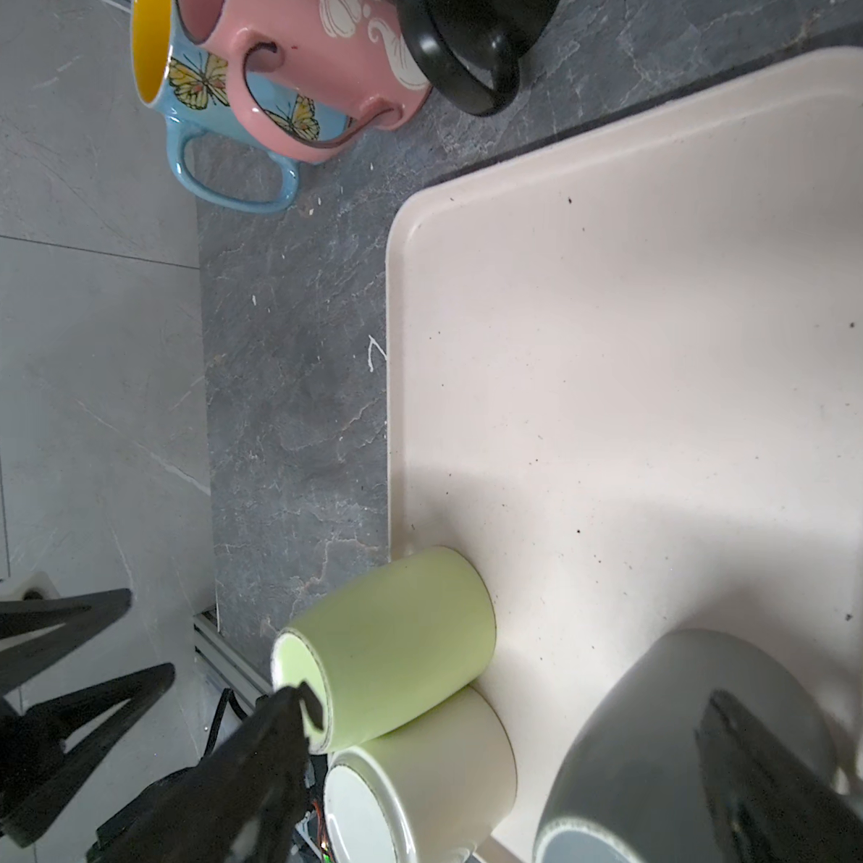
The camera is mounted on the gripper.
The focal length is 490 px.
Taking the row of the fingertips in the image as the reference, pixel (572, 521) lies above it.
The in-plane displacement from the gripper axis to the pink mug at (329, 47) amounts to 85 mm to the left and 140 mm up.
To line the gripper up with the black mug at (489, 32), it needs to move 3 mm to the left.
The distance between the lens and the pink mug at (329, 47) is 250 mm.
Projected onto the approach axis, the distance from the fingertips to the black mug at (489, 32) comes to 230 mm.
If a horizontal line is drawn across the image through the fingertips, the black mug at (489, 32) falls above it.
